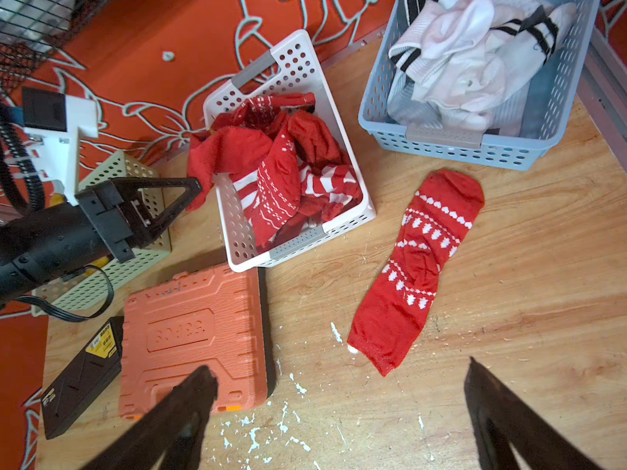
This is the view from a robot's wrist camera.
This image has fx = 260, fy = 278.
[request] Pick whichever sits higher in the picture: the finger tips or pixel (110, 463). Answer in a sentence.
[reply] In the picture, the finger tips appear higher than pixel (110, 463).
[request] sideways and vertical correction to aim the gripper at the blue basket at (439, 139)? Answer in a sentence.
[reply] Getting the TCP in line with the blue basket takes 10.6 centimeters to the right and 4.1 centimeters up.
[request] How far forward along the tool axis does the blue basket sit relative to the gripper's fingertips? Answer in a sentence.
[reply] The remaining forward travel before the fingers are even with the blue basket is 23.8 centimeters.
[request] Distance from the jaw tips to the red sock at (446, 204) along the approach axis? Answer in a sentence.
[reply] The approach-axis offset between the TCP and the red sock at (446, 204) is 25.7 centimeters.
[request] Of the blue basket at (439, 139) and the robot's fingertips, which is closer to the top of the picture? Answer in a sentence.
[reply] The blue basket at (439, 139) is closer to the top edge than the robot's fingertips.
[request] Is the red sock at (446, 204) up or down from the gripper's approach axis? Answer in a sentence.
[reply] In the gripper's own frame, pointing straight at the red sock at (446, 204) requires the gripper to move down.
